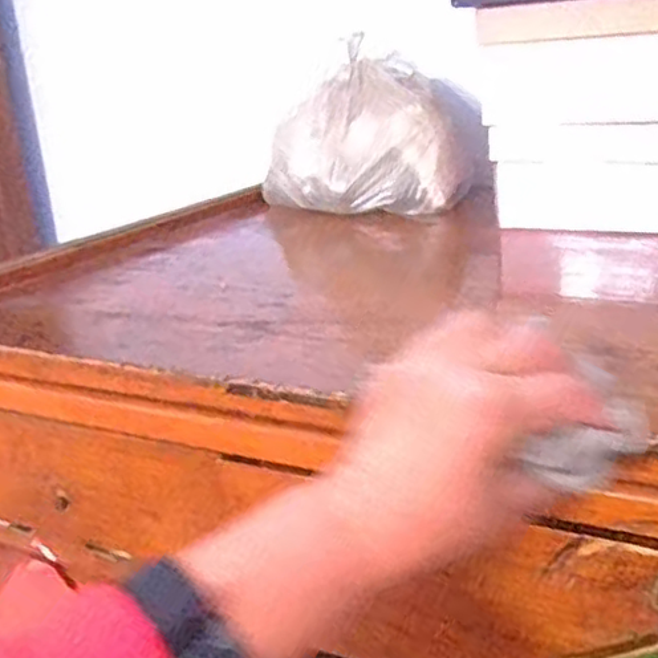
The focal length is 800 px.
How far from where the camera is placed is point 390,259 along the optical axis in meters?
0.868

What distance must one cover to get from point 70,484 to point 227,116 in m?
1.184

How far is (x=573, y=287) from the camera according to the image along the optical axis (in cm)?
77.1

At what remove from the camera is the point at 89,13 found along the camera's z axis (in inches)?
56.91

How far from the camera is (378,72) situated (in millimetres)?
887

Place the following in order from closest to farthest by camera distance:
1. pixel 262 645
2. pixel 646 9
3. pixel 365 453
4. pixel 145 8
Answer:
pixel 262 645 → pixel 365 453 → pixel 646 9 → pixel 145 8

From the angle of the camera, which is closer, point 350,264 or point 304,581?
point 304,581

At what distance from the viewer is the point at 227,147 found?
168.7 cm

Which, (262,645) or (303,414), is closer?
(262,645)

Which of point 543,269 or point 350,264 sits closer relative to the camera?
point 543,269

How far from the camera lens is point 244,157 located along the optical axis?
1697 mm

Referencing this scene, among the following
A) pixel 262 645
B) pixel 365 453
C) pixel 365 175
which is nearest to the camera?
pixel 262 645

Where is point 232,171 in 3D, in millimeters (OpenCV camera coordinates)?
(-205, -338, 1704)

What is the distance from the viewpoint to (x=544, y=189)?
0.755 m

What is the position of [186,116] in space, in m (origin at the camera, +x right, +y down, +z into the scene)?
(-0.291, -0.437, 1.629)

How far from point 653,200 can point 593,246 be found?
0.230 feet

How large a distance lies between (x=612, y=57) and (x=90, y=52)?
108.8 centimetres

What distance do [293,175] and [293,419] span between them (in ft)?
1.676

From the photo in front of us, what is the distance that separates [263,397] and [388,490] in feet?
0.479

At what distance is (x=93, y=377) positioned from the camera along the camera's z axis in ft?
1.772

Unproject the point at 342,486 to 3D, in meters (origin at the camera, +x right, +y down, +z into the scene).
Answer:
(0.006, 0.065, 0.338)

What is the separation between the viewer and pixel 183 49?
1.537 metres

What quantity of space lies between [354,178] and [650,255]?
32.4cm
